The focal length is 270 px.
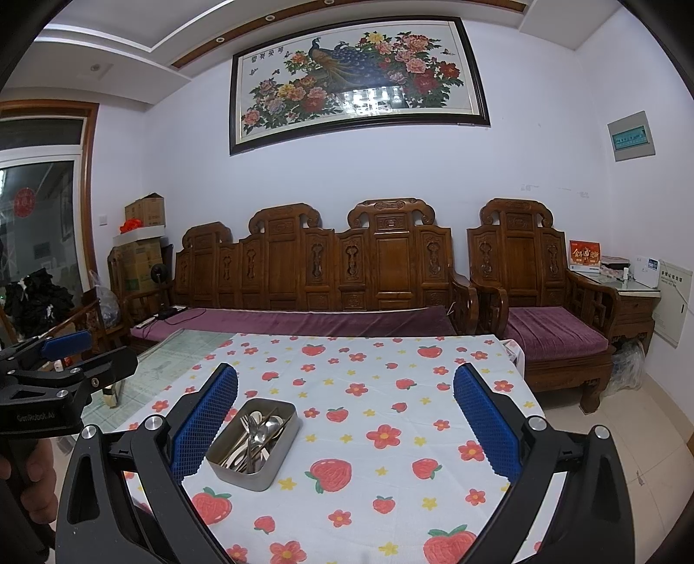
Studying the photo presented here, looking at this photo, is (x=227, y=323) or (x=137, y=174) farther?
(x=137, y=174)

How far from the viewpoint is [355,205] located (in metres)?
1.599

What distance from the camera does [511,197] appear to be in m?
1.349

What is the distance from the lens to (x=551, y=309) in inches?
48.30

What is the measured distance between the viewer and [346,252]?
1.617 m

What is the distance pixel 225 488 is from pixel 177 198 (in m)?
2.308

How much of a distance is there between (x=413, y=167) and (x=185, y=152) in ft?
6.142

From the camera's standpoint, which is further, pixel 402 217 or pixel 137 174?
pixel 137 174

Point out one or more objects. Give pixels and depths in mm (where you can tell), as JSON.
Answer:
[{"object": "rectangular metal tin", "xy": [270, 470], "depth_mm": 377}, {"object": "glass tabletop", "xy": [173, 347]}, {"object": "strawberry-print cloth", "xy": [390, 390], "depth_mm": 637}]

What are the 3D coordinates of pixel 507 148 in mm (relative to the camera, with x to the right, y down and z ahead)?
(1022, -910, 1273)

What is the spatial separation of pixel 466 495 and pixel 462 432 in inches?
6.29

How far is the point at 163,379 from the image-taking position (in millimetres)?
701

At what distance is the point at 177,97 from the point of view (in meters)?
1.647

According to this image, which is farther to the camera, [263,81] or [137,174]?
[137,174]

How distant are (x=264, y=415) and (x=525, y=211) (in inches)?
66.84

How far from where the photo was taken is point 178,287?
1942 millimetres

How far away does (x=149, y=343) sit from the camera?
4.334 ft

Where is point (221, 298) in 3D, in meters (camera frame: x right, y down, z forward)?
(-0.915, 0.042, 1.833)
